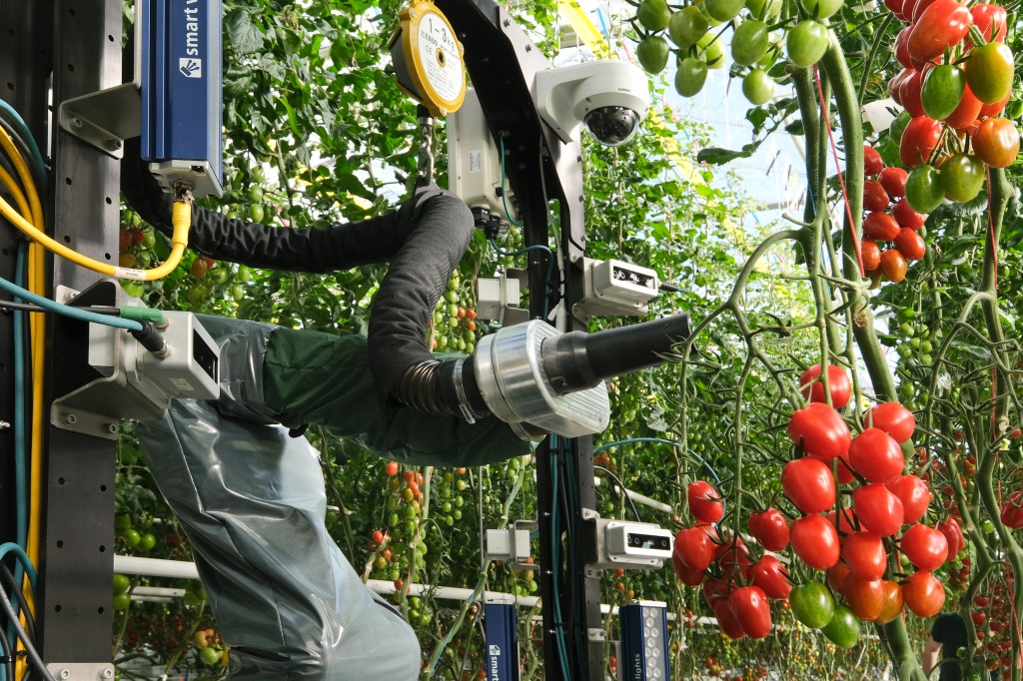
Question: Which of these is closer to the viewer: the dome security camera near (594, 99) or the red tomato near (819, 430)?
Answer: red tomato

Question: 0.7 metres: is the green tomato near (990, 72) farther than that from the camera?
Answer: yes

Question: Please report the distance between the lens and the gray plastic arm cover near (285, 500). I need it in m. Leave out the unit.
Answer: 1.52

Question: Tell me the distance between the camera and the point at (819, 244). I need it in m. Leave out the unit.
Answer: 1.30

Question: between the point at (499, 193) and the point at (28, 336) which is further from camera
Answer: point at (499, 193)

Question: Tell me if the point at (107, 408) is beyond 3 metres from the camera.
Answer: no

